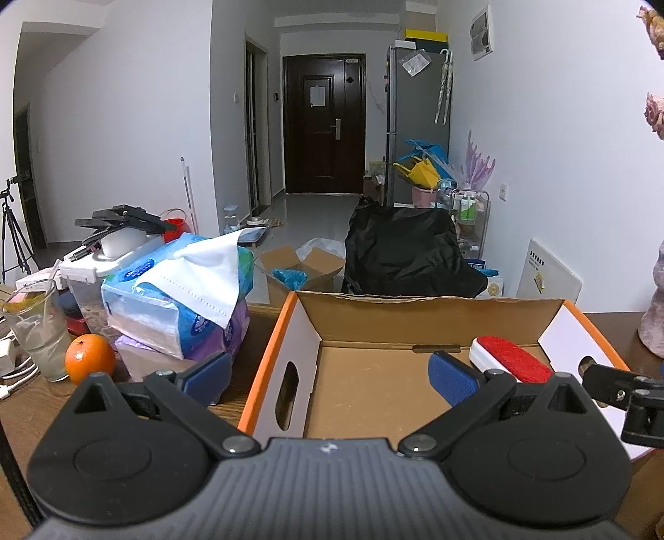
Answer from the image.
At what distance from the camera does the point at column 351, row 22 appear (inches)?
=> ~124.1 in
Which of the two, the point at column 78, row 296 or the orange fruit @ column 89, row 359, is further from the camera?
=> the point at column 78, row 296
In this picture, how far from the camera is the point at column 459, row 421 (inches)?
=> ~2.6 in
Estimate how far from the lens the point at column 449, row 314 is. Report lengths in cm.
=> ~31.9 cm
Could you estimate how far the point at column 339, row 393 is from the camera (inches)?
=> ~11.3 in
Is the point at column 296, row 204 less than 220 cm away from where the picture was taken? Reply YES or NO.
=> NO
